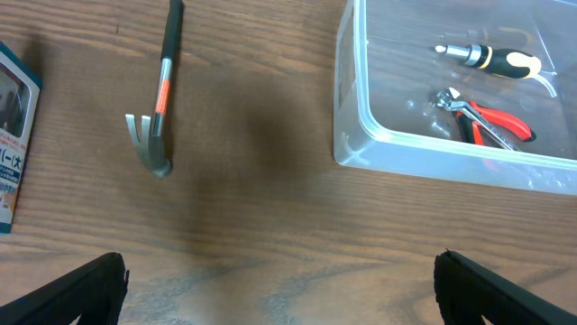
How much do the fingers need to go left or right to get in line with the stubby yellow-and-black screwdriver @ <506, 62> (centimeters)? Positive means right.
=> +24.5
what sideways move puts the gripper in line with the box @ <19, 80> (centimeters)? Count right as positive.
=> -21.5
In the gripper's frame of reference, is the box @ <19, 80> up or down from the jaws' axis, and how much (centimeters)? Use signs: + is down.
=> -2.9
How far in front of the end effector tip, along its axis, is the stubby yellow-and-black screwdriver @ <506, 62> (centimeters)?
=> 27.6
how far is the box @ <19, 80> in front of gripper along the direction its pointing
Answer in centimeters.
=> 16.4
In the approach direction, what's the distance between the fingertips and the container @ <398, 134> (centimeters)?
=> 10.5
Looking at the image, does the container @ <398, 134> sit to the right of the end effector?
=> yes
